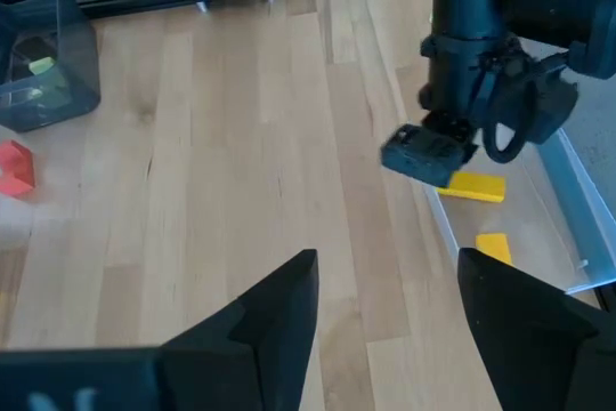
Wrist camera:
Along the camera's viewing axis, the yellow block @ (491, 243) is 15.2 inches out.
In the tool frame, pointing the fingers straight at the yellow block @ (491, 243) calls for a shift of 5.1 inches right and 4.6 inches down.
